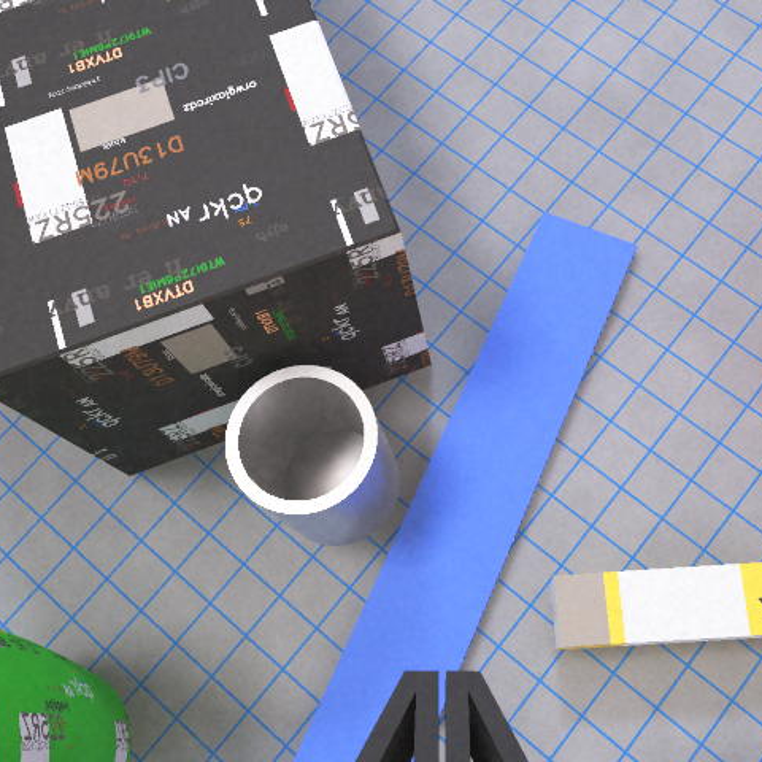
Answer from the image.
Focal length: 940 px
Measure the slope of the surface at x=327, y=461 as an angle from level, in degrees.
0 deg
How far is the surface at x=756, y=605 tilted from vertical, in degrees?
90 deg
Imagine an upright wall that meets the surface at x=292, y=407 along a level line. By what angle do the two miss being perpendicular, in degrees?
90 deg
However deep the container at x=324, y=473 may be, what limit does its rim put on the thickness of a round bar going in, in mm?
32 mm
